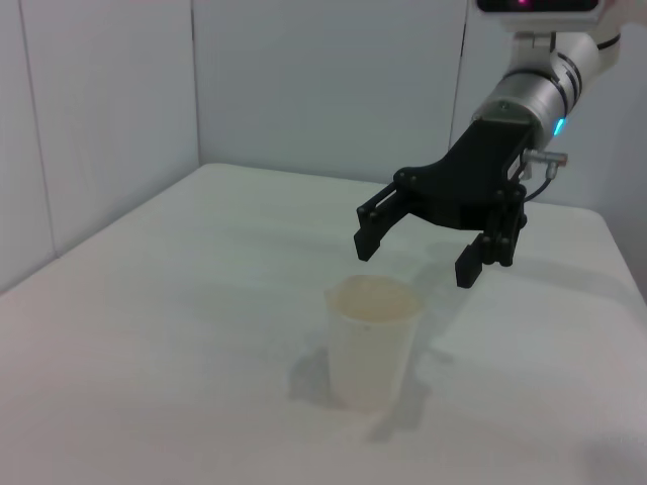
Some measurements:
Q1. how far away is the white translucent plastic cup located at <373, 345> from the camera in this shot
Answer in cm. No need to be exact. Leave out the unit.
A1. 41

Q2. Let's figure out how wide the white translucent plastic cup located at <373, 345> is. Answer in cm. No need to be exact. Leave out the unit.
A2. 6

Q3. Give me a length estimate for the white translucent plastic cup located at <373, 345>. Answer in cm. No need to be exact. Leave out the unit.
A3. 10

